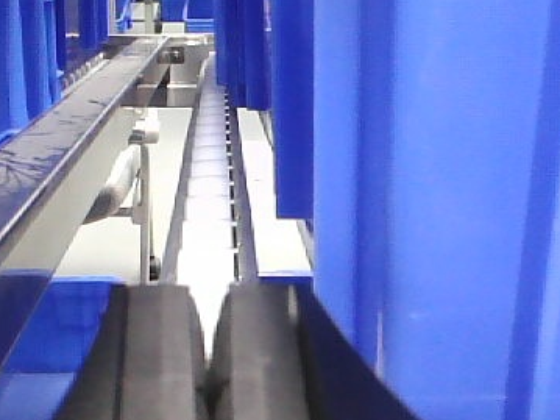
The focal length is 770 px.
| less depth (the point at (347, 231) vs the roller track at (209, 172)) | the point at (347, 231) |
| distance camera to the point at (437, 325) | 187 mm |
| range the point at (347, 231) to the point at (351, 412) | 121 mm |
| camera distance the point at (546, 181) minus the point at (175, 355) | 79 mm |
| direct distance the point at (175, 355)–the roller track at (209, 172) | 436 mm |
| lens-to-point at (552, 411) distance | 192 mm |
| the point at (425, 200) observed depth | 174 mm |
